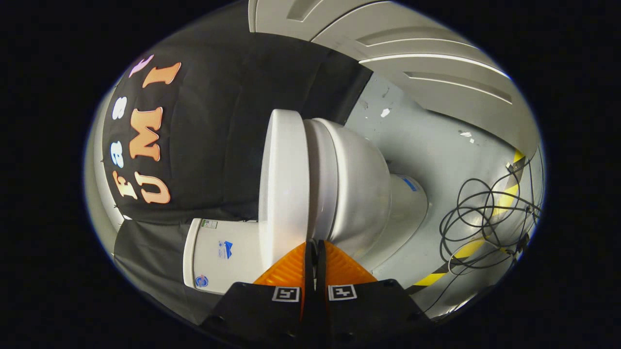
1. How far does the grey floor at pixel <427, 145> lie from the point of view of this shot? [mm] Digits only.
503
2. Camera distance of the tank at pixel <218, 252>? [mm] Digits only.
411
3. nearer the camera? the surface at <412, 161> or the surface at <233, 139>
surface at <412, 161>
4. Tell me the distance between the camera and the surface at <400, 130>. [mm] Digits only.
653
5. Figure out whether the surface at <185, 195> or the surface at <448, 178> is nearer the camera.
surface at <448, 178>
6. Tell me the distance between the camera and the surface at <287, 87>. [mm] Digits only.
880
